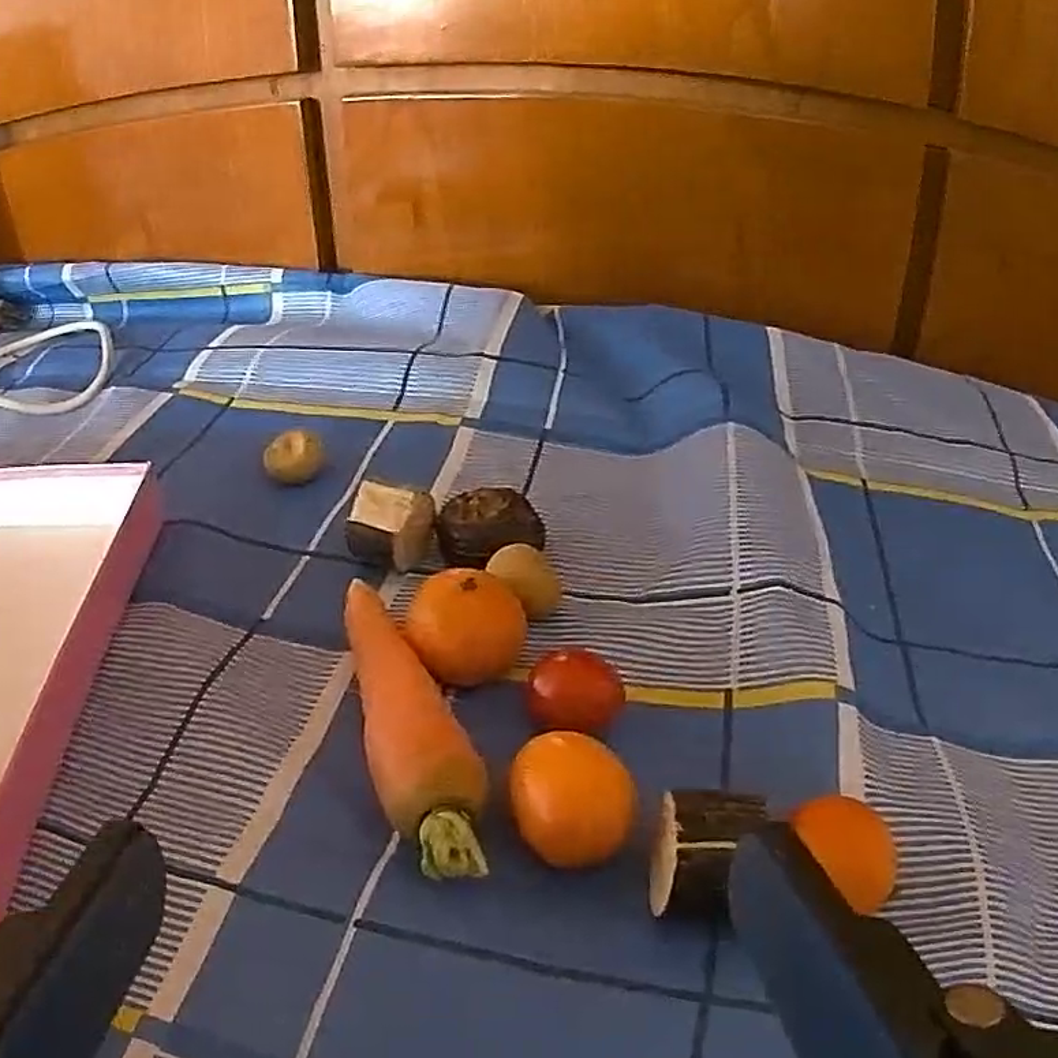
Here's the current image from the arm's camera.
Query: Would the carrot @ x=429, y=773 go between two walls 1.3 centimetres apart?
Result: No.
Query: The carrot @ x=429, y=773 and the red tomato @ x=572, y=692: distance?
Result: 5.6 centimetres.
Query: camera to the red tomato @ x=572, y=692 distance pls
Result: 25.5 centimetres.
